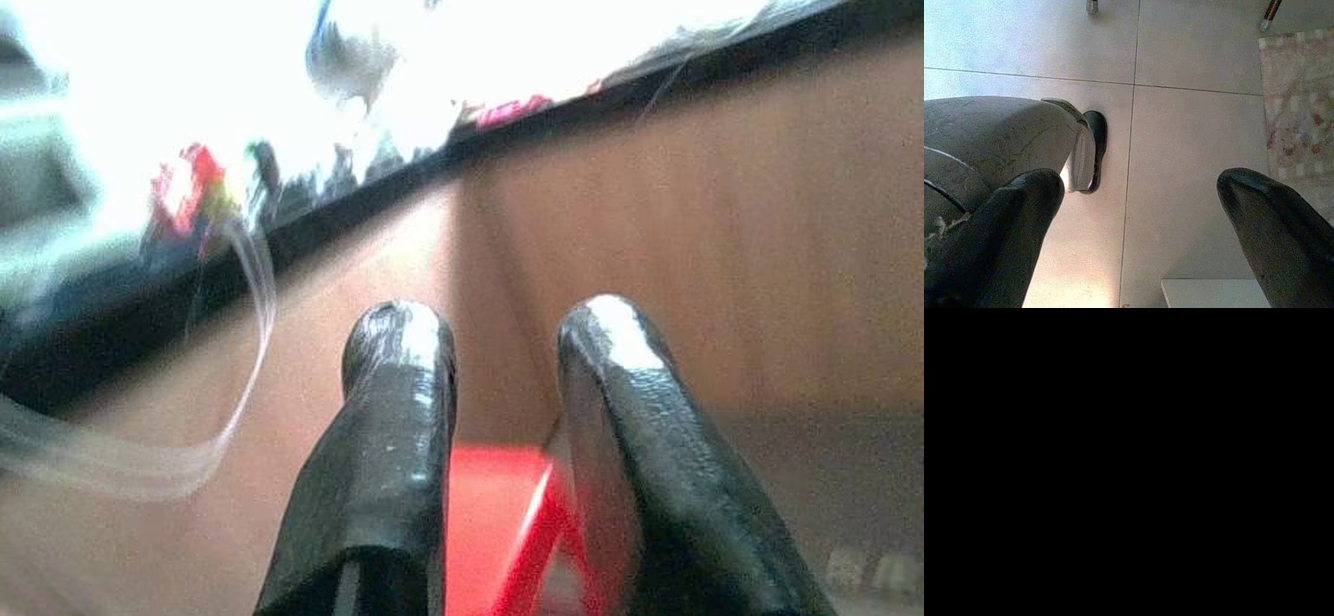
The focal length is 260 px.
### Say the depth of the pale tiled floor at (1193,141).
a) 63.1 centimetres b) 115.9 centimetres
a)

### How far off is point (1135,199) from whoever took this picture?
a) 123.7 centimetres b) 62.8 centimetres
b)

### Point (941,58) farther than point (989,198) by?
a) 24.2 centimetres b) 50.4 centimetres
b)

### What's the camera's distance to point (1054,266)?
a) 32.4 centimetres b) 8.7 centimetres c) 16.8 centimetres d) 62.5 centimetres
d)

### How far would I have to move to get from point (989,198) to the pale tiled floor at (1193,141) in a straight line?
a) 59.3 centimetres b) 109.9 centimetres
a)

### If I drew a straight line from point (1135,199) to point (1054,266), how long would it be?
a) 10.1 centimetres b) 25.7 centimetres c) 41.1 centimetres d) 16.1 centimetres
b)

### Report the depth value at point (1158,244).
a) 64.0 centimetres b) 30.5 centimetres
a)

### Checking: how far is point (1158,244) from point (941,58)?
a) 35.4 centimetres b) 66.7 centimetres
b)

